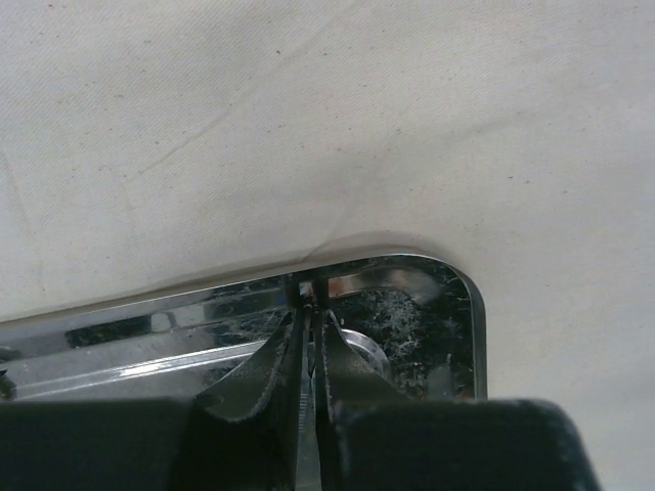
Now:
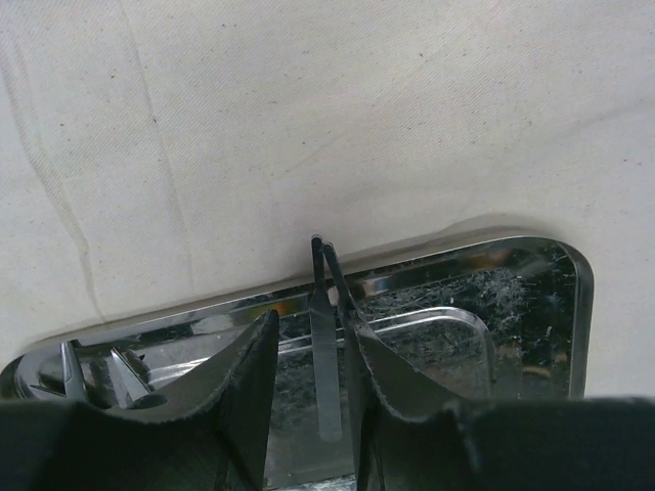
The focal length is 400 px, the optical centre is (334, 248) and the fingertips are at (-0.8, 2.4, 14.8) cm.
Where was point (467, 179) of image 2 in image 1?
[337, 190]
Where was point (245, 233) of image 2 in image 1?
[96, 239]
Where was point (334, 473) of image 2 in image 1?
out of view
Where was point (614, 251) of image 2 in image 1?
[510, 275]
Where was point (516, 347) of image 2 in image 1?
[418, 374]
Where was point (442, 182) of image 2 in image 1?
[311, 192]
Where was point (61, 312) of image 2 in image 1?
out of view
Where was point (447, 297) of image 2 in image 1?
[337, 317]
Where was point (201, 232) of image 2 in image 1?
[51, 236]
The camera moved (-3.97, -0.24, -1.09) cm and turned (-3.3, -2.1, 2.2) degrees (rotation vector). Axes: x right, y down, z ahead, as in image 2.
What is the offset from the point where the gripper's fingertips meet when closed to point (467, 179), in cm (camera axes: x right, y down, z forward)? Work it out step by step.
Match in image 1: (337, 190)
Lens distortion: small
Corrected for the turn = (337, 190) rotated by (3.3, 2.1, -2.2) degrees = (349, 166)
Parallax in x = 349 - 467 = -118 px
Pixels from centre = 349 - 334 = 15 px
Depth = (focal length · move right - pixels from centre · move ahead) / parallax = (400 · (-3.97) - 15 · (-1.09)) / (-118) = (-1588 - (-16.35)) / (-118) = -1571.65 / (-118) = 13.3 cm
Right of the camera = (x - centre x) · depth / focal length = (467 - 334) · 13.3 / 400 = 4.4 cm
Down from the camera = (y - centre y) · depth / focal length = (179 - 248) · 13.3 / 400 = -2.3 cm
Offset = (right, down, depth) - fingertips = (4.4, -2.3, 13.3) - (-0.8, 2.4, 14.8) = (5.2, -4.7, -1.5) cm
Between the fingers? no
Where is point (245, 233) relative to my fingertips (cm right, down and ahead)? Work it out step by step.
Match in image 1: (96, 239)
Lens distortion: small
Corrected for the turn = (96, 239) rotated by (3.3, 2.1, -2.2) degrees = (114, 225)
Parallax in x = 114 - 245 = -131 px
Pixels from centre = 114 - 334 = -220 px
Depth = (focal length · move right - pixels from centre · move ahead) / parallax = (400 · (-3.97) - (-220) · (-1.09)) / (-131) = (-1588 - 239.8) / (-131) = -1827.8 / (-131) = 14.0 cm
Right of the camera = (x - centre x) · depth / focal length = (245 - 334) · 14.0 / 400 = -3.1 cm
Down from the camera = (y - centre y) · depth / focal length = (233 - 248) · 14.0 / 400 = -0.5 cm
Offset = (right, down, depth) - fingertips = (-3.1, -0.5, 14.0) - (-0.8, 2.4, 14.8) = (-2.3, -2.9, -0.8) cm
Between the fingers? no
